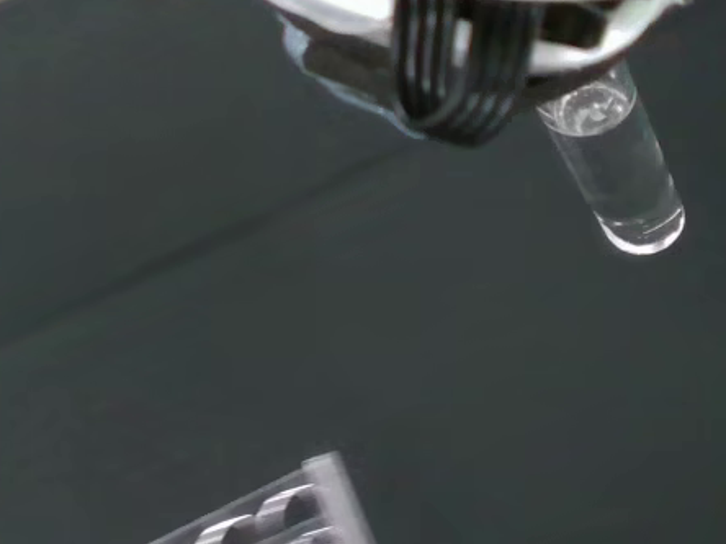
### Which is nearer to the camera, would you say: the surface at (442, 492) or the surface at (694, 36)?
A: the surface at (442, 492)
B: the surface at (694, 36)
A

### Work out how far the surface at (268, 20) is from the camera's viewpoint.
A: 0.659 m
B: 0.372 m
A

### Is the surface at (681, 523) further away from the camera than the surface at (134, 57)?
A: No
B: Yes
A

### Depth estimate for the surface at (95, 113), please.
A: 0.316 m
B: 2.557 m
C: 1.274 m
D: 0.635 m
D

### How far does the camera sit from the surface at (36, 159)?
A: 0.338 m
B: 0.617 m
B

